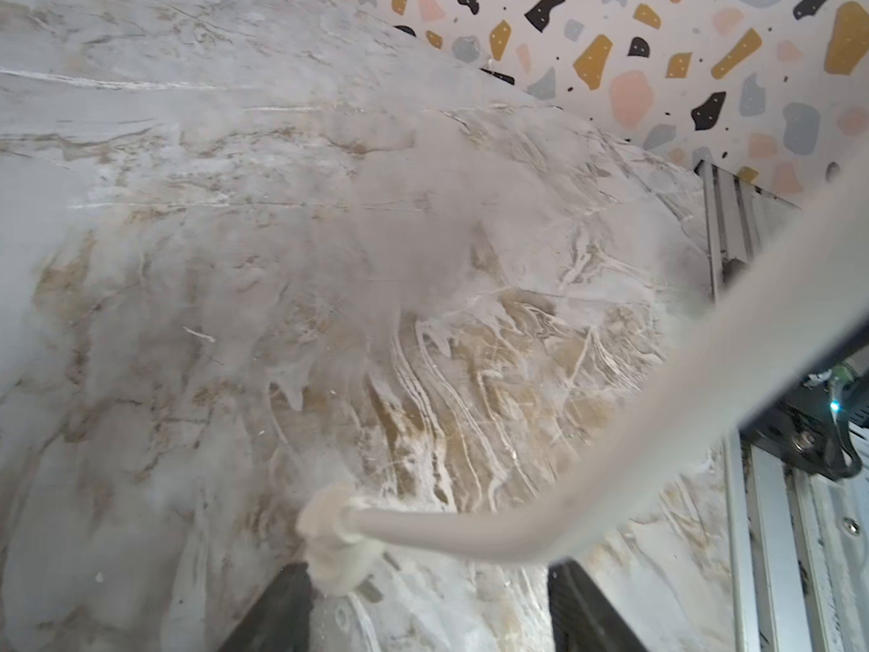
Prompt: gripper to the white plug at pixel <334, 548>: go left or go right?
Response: left

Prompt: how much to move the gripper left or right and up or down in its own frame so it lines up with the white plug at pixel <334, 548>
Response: 42 millimetres left / 74 millimetres down

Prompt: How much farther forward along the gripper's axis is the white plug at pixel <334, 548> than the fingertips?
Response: 68 millimetres

